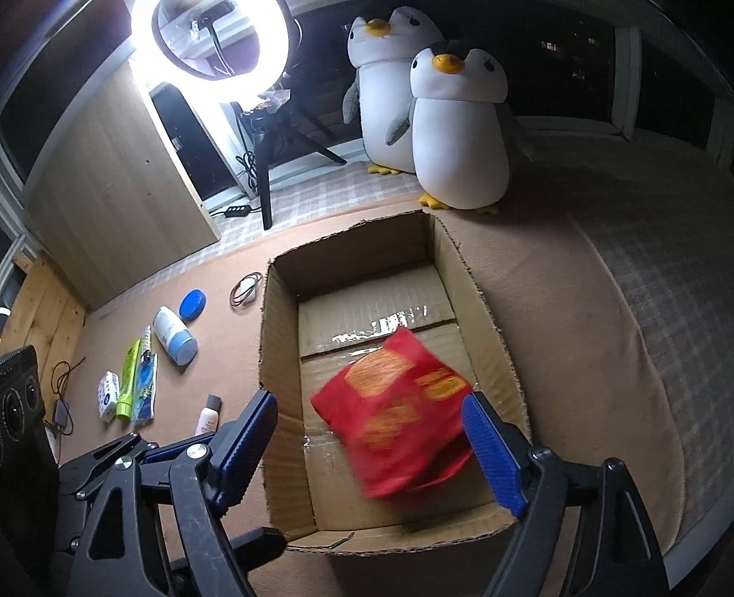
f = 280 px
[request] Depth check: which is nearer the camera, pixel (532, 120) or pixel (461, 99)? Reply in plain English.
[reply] Pretty sure it's pixel (461, 99).
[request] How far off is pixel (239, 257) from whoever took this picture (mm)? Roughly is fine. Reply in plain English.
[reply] I'd estimate 400 millimeters.
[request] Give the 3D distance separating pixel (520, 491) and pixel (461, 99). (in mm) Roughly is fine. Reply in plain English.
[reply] That's roughly 301 millimeters.
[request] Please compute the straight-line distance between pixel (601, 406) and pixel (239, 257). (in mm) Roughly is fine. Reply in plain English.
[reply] Estimated: 490 millimeters.
